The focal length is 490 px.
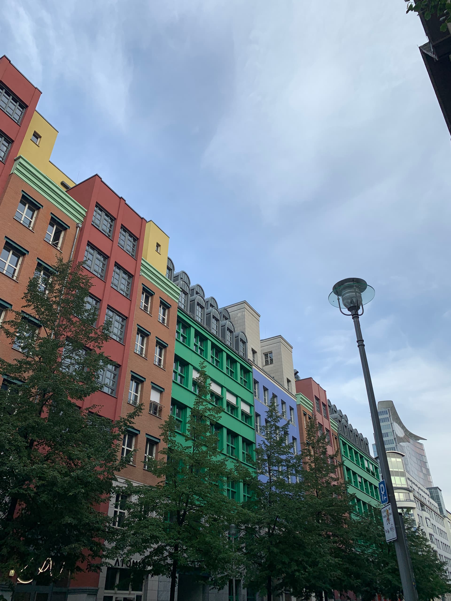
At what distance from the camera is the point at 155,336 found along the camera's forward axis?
1273 inches

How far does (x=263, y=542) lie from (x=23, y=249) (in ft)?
60.3

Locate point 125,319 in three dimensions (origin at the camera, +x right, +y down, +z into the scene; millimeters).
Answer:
(-6218, 1165, 30266)

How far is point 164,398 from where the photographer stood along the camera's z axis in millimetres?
31266

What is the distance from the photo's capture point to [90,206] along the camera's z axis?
29.4 metres

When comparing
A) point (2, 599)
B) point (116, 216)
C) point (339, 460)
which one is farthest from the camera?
point (339, 460)

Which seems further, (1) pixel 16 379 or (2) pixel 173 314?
(2) pixel 173 314

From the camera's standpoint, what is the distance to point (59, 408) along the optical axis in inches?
646

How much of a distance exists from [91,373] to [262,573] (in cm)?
1237

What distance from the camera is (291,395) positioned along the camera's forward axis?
5275 cm

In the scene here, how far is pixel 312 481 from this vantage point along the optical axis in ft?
94.4

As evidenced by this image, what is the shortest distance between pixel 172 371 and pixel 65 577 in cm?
1679

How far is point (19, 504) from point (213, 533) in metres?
8.22

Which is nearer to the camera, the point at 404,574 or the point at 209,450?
the point at 404,574

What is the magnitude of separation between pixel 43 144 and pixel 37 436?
20053 millimetres

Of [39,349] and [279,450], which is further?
[279,450]

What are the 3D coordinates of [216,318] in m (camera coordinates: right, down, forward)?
(-0.79, 1.57, 42.28)

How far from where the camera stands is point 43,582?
1535 cm

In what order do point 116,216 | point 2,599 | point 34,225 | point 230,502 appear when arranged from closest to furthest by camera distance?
1. point 2,599
2. point 230,502
3. point 34,225
4. point 116,216

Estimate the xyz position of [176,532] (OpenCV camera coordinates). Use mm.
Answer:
(-1913, 9059, 18953)

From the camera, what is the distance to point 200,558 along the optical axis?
19.6 meters

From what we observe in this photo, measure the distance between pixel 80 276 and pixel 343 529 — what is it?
20183 millimetres

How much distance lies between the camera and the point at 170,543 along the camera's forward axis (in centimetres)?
1842
